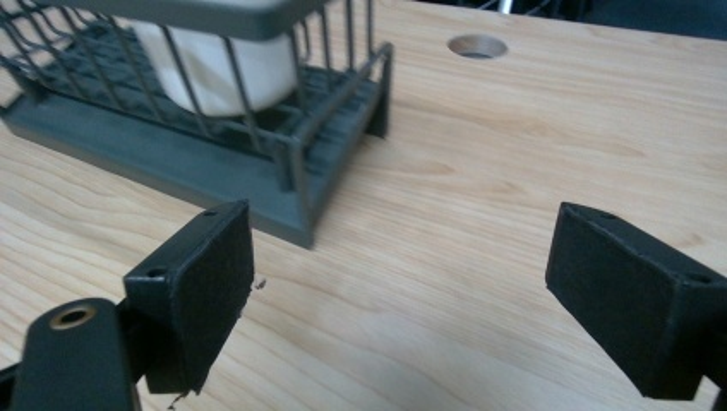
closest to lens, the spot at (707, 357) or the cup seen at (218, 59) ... the spot at (707, 357)
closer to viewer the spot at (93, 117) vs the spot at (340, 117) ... the spot at (340, 117)
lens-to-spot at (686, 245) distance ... 16.8 cm
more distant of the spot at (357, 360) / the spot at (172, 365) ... the spot at (357, 360)
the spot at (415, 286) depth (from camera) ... 15.8 cm
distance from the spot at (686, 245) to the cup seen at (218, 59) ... 21.6 cm
